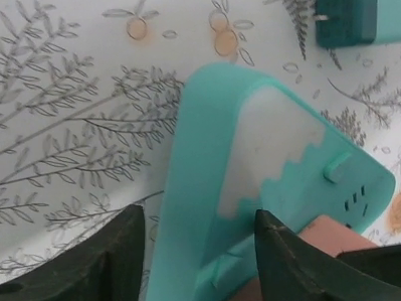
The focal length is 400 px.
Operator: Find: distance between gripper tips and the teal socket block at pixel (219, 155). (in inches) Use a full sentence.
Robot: Right now, the teal socket block at pixel (219, 155) is 1.1 in from the gripper tips.
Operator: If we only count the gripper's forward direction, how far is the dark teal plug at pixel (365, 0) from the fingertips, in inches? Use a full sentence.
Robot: For the fingertips to be even with the dark teal plug at pixel (365, 0), the arm must advance 3.7 in.
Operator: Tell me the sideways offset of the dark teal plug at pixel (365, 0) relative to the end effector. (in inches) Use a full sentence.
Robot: The arm's lateral step to align the jaws with the dark teal plug at pixel (365, 0) is 3.0 in right.
